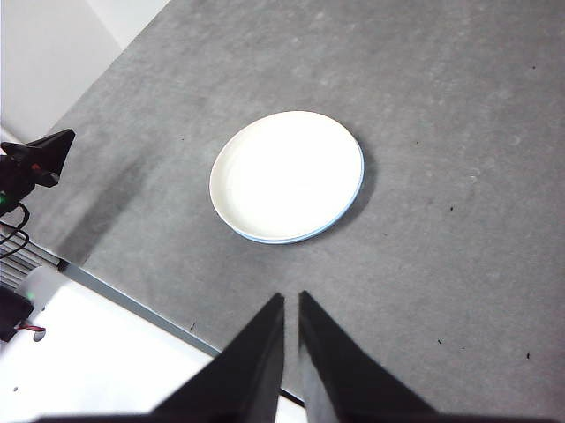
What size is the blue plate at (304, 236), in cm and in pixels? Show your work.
Physical size ≈ 19.8 cm
Edge pixels: (233, 230), (340, 123)
Size in the image = √((340 − 233)² + (230 − 123)²) = 151 px
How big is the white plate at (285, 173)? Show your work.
Physical size ≈ 19.7 cm
Edge pixels: (234, 229), (340, 123)
Size in the image = √((340 − 234)² + (229 − 123)²) = 150 px
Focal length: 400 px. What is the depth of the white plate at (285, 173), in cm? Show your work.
Depth = focal length × physical size / size in the image = 400 × 19.7 / 150 = 52.5 cm
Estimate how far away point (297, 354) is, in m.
0.42
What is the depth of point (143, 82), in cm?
77.7
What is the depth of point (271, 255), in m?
0.49
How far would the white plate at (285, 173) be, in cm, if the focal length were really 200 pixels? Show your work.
Depth = focal length × physical size / size in the image = 200 × 19.7 / 150 = 26.3 cm
